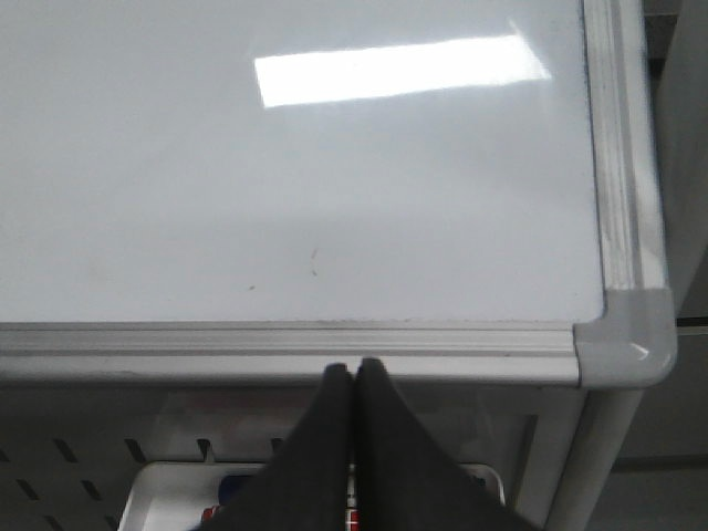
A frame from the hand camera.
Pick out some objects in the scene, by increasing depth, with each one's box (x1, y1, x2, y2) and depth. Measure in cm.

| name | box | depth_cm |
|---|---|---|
| white plastic tray | [118, 462, 504, 531] | 30.3 |
| dark blue object | [218, 475, 251, 506] | 30.6 |

